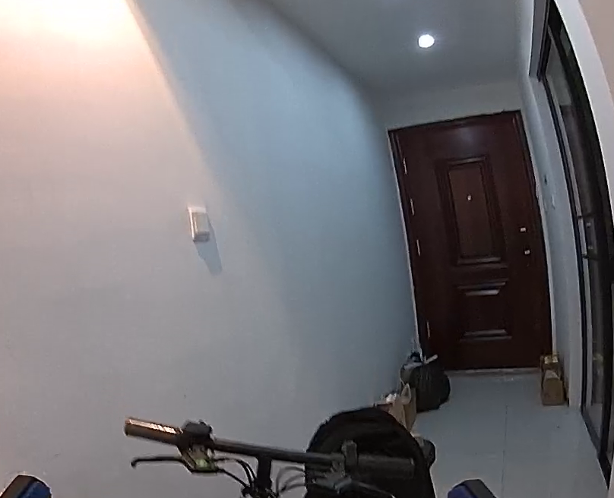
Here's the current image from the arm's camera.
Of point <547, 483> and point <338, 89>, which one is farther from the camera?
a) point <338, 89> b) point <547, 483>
a
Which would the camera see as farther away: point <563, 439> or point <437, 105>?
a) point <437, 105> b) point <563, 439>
a
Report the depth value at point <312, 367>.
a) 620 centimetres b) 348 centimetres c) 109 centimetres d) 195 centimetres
d
